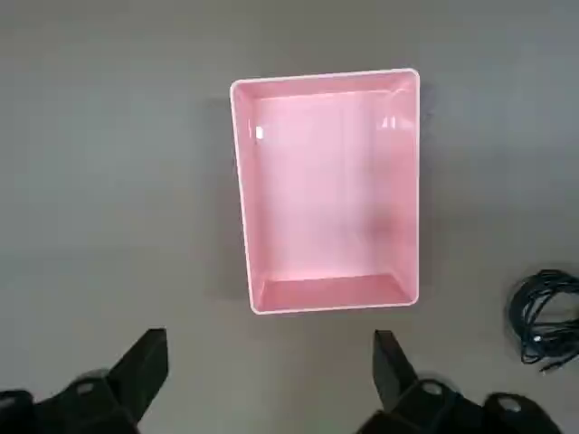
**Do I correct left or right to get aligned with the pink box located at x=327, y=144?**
right

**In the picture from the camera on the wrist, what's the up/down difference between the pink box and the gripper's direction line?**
4.8 inches up

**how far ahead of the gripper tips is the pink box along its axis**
about 16.3 inches

